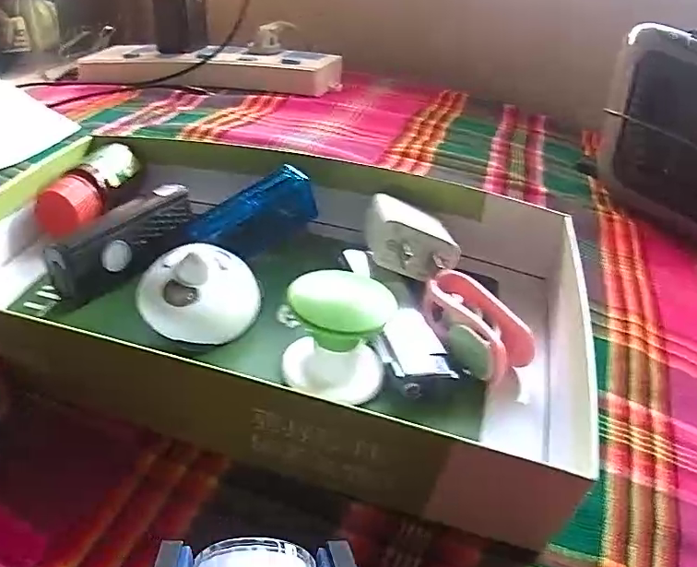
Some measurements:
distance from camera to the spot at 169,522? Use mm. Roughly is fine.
The range from the camera to the spot at 169,522 is 137 mm.
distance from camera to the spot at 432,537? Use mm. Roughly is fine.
The range from the camera to the spot at 432,537 is 143 mm.
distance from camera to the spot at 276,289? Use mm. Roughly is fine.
The range from the camera to the spot at 276,289 is 227 mm.
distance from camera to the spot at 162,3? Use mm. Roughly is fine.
The range from the camera to the spot at 162,3 is 483 mm.
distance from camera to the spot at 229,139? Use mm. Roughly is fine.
The range from the camera to the spot at 229,139 is 361 mm.
